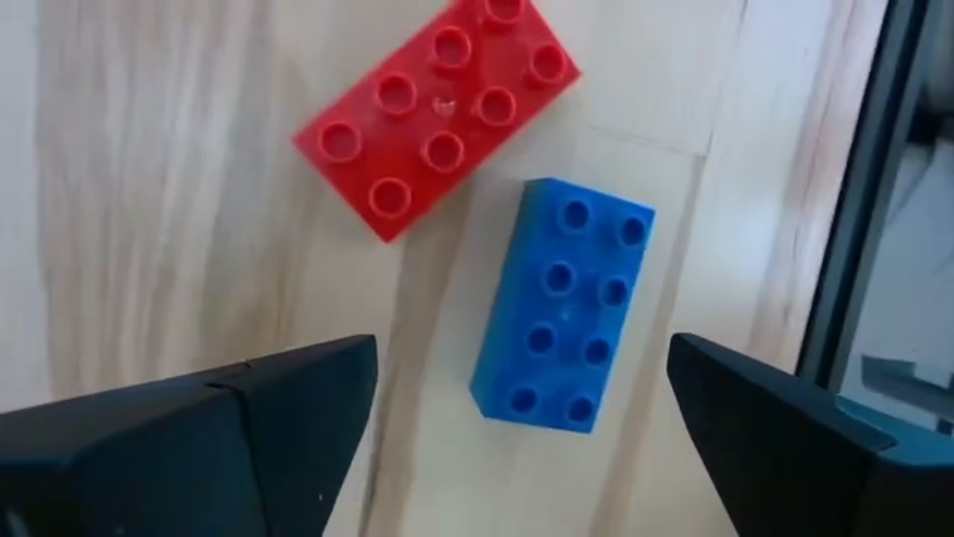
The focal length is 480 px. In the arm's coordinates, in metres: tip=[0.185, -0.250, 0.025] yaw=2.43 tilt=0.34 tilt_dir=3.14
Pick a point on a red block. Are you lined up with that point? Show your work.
Red block: pixel (437, 111)
Going straight down, the gripper lands at: (500, 335)
Gap right in the picture ≈ -0.016 m
Gap up in the picture ≈ 0.057 m
Picture right, in the arm's axes = (cos(yaw), sin(yaw)) = (cos(2.43), sin(2.43)) = (-0.757, 0.653)
Picture up, in the arm's axes = (-sin(yaw), cos(yaw)) = (-0.653, -0.757)
Move = gap right * picture right + gap up * picture up = -0.016 * (-0.757, 0.653) + 0.057 * (-0.653, -0.757) = (-0.025, -0.054) m
New position = tip + move = (0.185, -0.250) + (-0.025, -0.054) = (0.160, -0.304) m
Distance to move = sqrt((-0.025)^2 + (-0.054)^2) = 0.060 m
Lined up (within 0.02 m)? 0.060 >= 0.02, so no
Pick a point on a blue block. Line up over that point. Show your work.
Blue block: pixel (564, 305)
Going straight down, the gripper lands at: (500, 335)
Gap right in the picture ≈ 0.017 m
Gap up in the picture ≈ 0.008 m
Picture right, in the arm's axes = (cos(yaw), sin(yaw)) = (cos(2.43), sin(2.43)) = (-0.757, 0.653)
Picture up, in the arm's axes = (-sin(yaw), cos(yaw)) = (-0.653, -0.757)
Move = gap right * picture right + gap up * picture up = 0.017 * (-0.757, 0.653) + 0.008 * (-0.653, -0.757) = (-0.018, 0.005) m
New position = tip + move = (0.185, -0.250) + (-0.018, 0.005) = (0.167, -0.245) m
Distance to move = sqrt((-0.018)^2 + 0.005^2) = 0.019 m
Already lined up (within 0.02 m)? 0.019 < 0.02, so yes
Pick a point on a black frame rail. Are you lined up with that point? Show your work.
Black frame rail: pixel (880, 224)
Going straight down, the gripper lands at: (500, 335)
Gap right in the picture ≈ 0.150 m
Gap up in the picture ≈ 0.028 m
Picture right, in the arm's axes = (cos(yaw), sin(yaw)) = (cos(2.43), sin(2.43)) = (-0.757, 0.653)
Picture up, in the arm's axes = (-sin(yaw), cos(yaw)) = (-0.653, -0.757)
Move = gap right * picture right + gap up * picture up = 0.150 * (-0.757, 0.653) + 0.028 * (-0.653, -0.757) = (-0.132, 0.077) m
New position = tip + move = (0.185, -0.250) + (-0.132, 0.077) = (0.053, -0.173) m
Distance to move = sqrt((-0.132)^2 + 0.077^2) = 0.153 m
Lined up (within 0.02 m)? 0.153 >= 0.02, so no
